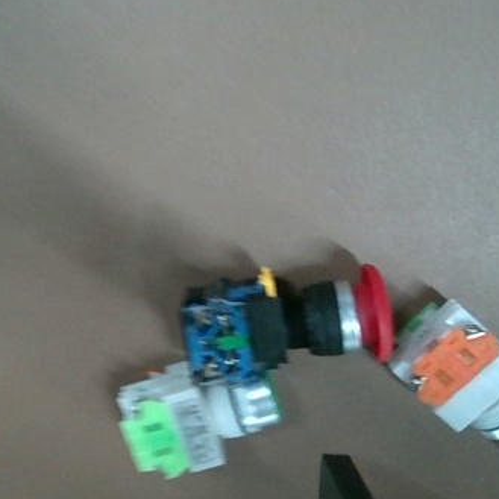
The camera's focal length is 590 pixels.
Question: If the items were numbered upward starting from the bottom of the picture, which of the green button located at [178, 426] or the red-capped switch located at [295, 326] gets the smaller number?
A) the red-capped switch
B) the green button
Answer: B)

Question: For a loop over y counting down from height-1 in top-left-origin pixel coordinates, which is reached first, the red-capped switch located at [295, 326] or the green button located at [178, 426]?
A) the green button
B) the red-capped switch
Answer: A)

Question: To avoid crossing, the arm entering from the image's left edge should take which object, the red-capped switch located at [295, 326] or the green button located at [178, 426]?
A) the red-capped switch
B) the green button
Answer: B)

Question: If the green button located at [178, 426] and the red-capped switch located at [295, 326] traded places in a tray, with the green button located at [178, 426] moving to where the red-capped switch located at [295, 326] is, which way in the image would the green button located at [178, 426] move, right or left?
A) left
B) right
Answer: B)

